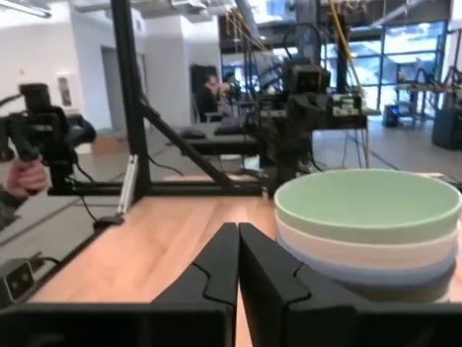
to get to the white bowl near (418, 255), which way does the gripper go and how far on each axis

Right: 132 mm, then down: 69 mm, then forward: 91 mm.

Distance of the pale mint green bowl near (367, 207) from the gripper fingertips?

265 mm.

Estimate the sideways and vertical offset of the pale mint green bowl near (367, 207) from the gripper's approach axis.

Right: 149 mm, then down: 84 mm.

